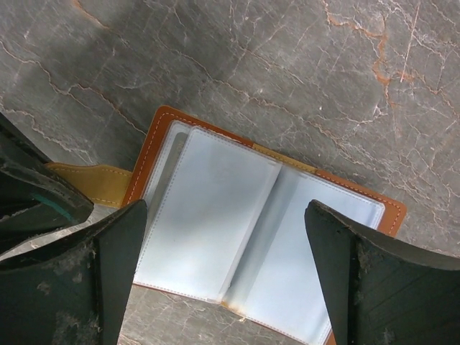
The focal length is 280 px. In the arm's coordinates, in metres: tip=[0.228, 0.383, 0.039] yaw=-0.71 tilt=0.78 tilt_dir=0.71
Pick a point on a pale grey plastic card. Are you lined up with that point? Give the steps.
Pale grey plastic card: at (221, 183)
Going straight down, the gripper lands at: (221, 201)
Offset right in the picture ≈ 0.000 m
Offset up in the picture ≈ 0.011 m
Picture right, in the arm's axes = (cos(yaw), sin(yaw)) = (cos(-0.71), sin(-0.71)) = (0.758, -0.652)
Picture up, in the arm's axes = (-sin(yaw), cos(yaw)) = (0.652, 0.758)
Move = offset right × picture right + offset up × picture up = 0.000 × (0.758, -0.652) + 0.011 × (0.652, 0.758) = (0.007, 0.008) m
New position = tip + move = (0.228, 0.383) + (0.007, 0.008) = (0.235, 0.391) m
Length of the move = √(0.007² + 0.008²) = 0.011 m
Lined up (within 0.02 m)? 0.011 < 0.02, so yes
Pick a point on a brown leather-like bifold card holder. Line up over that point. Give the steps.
Brown leather-like bifold card holder: at (226, 241)
Going straight down, the gripper lands at: (221, 201)
Offset right in the picture ≈ 0.002 m
Offset up in the picture ≈ -0.024 m
Picture right, in the arm's axes = (cos(yaw), sin(yaw)) = (cos(-0.71), sin(-0.71)) = (0.758, -0.652)
Picture up, in the arm's axes = (-sin(yaw), cos(yaw)) = (0.652, 0.758)
Move = offset right × picture right + offset up × picture up = 0.002 × (0.758, -0.652) + (-0.024) × (0.652, 0.758) = (-0.014, -0.019) m
New position = tip + move = (0.228, 0.383) + (-0.014, -0.019) = (0.214, 0.364) m
Length of the move = √((-0.014)² + (-0.019)²) = 0.024 m
Already lined up (within 0.02 m)? 0.024 ≥ 0.02, so no
